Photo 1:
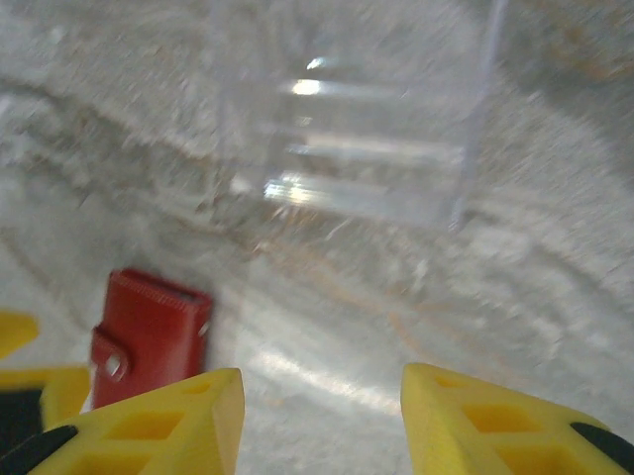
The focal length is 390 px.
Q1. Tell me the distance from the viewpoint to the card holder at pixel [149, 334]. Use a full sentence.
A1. The camera is separated from the card holder at pixel [149, 334] by 229 mm.

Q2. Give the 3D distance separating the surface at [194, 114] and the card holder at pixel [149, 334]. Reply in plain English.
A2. Straight-line distance, the surface at [194, 114] to the card holder at pixel [149, 334]: 134 mm.

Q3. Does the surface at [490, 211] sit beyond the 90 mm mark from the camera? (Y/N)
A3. Y.

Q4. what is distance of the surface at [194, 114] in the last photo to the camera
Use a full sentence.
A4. The surface at [194, 114] in the last photo has a depth from the camera of 226 mm.

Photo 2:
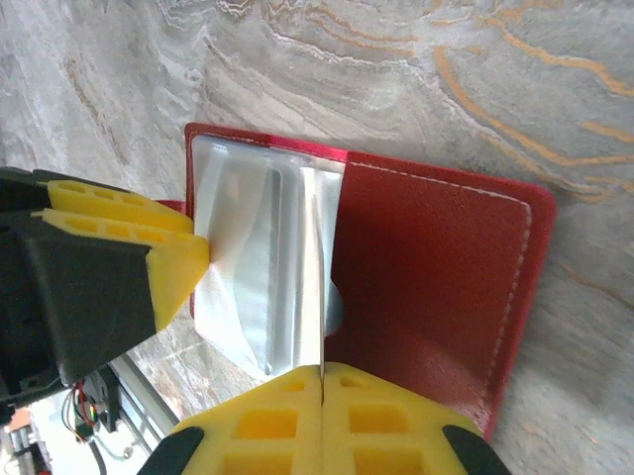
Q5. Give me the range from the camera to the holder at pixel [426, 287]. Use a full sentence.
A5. The camera's distance to the holder at pixel [426, 287] comes out to 108 mm.

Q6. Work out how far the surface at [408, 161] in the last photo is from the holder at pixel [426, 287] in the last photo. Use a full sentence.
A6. The segment joining the surface at [408, 161] in the last photo and the holder at pixel [426, 287] in the last photo has a length of 35 mm.

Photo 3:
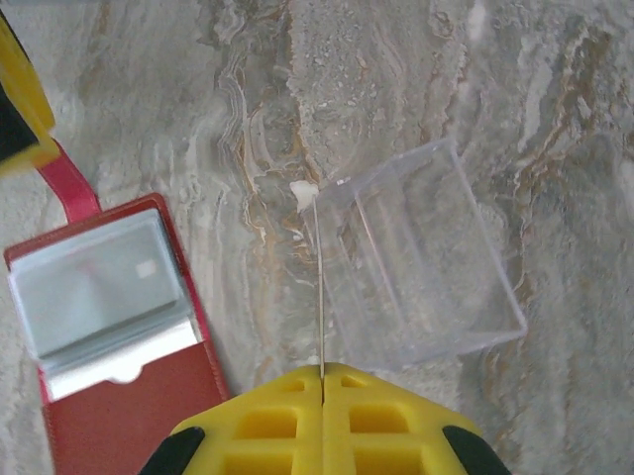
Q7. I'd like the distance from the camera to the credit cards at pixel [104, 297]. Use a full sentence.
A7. The photo places the credit cards at pixel [104, 297] at a depth of 231 mm.

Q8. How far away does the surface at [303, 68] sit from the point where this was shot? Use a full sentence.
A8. Looking through the camera, the surface at [303, 68] is about 269 mm away.

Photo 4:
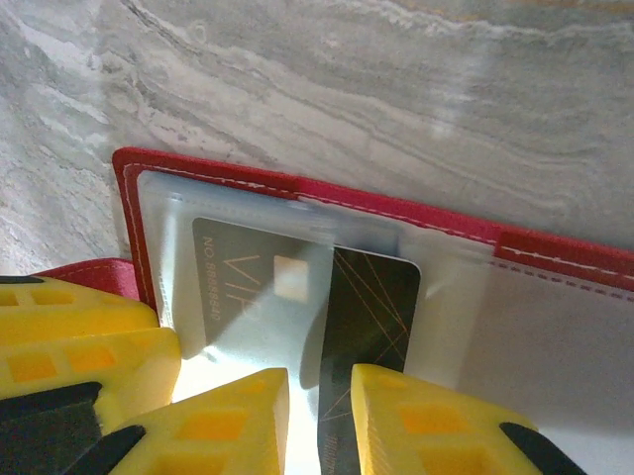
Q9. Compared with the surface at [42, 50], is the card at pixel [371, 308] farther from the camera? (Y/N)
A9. N.

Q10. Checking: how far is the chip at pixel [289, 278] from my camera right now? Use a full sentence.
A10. The estimated depth of the chip at pixel [289, 278] from the camera is 90 mm.

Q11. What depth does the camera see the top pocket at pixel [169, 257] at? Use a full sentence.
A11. The top pocket at pixel [169, 257] sits 108 mm from the camera.

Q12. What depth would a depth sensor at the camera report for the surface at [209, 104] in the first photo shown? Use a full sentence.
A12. The surface at [209, 104] in the first photo shown has a depth from the camera of 221 mm.

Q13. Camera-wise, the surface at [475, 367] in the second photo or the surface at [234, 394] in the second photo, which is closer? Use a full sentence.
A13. The nearer to the camera, of the surface at [475, 367] in the second photo and the surface at [234, 394] in the second photo, is the surface at [475, 367] in the second photo.

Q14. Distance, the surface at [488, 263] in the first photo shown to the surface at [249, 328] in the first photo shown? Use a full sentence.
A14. Going straight from the surface at [488, 263] in the first photo shown to the surface at [249, 328] in the first photo shown covers 134 mm.

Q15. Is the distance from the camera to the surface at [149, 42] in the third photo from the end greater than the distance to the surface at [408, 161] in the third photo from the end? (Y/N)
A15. Y.

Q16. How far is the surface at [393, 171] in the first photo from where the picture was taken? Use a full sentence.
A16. The depth at the surface at [393, 171] in the first photo is 187 mm.

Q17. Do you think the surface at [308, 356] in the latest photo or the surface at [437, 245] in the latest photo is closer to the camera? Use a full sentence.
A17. Of the surface at [308, 356] in the latest photo and the surface at [437, 245] in the latest photo, the one in front from the camera's view is the surface at [437, 245] in the latest photo.

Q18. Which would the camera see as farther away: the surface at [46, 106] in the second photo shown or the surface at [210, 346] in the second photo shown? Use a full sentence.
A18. Looking at the surface at [46, 106] in the second photo shown and the surface at [210, 346] in the second photo shown, the one further back is the surface at [46, 106] in the second photo shown.

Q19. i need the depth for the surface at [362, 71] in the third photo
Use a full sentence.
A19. Seen from the camera, the surface at [362, 71] in the third photo lies at a depth of 269 mm.

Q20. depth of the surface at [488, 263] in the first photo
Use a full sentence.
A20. Relative to the camera, the surface at [488, 263] in the first photo sits at a depth of 176 mm.

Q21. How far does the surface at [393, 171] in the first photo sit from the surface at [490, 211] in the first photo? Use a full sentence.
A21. The distance from the surface at [490, 211] in the first photo to the surface at [393, 171] in the first photo is 48 mm.

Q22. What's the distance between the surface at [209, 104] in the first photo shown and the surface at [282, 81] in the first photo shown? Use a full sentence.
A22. distance from the surface at [209, 104] in the first photo shown to the surface at [282, 81] in the first photo shown is roughly 47 mm

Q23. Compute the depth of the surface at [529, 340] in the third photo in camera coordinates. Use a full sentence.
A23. By my estimate, the surface at [529, 340] in the third photo is 240 mm from the camera.

